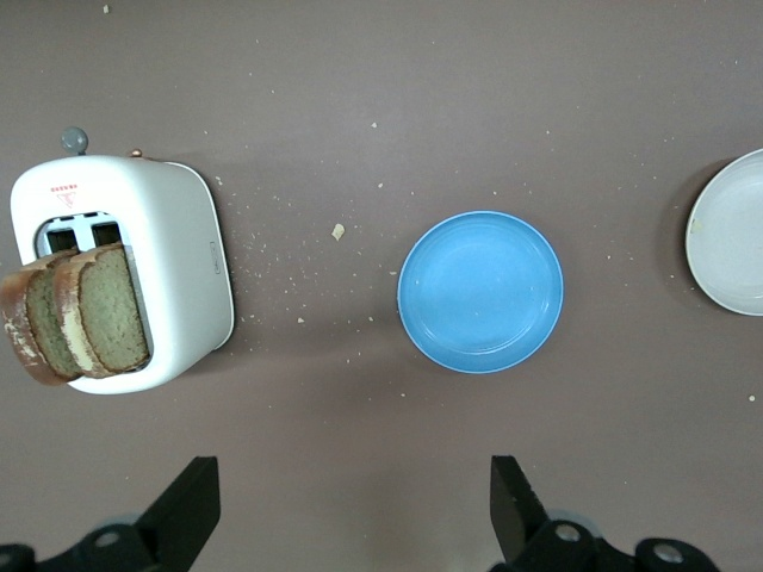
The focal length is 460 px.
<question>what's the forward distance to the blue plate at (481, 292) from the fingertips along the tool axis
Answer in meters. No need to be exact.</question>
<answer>0.41m</answer>
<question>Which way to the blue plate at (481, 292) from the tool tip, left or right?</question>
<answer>right</answer>
